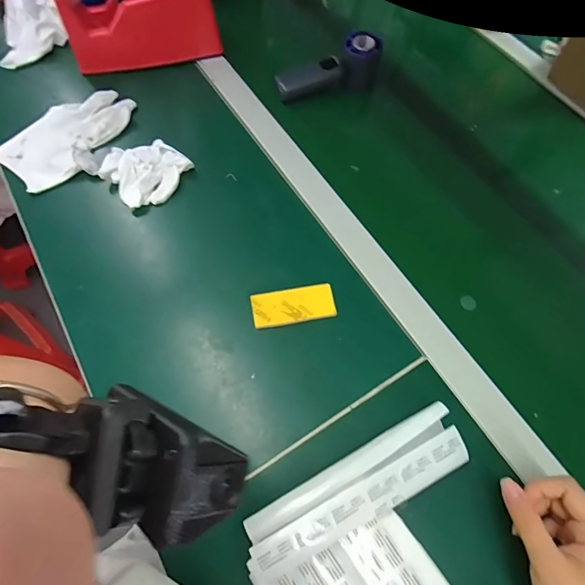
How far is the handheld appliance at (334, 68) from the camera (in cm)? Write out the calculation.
Edges: (280, 100), (382, 43)
Physical size ≈ 16.6 cm
Size in the image = √((382 - 280)² + (100 - 43)²) = 117 px
Focal length ≈ 370 px
Distance from the camera = focal length · physical size / size in the image = 370 · 16.6 / 117 = 52.5 cm
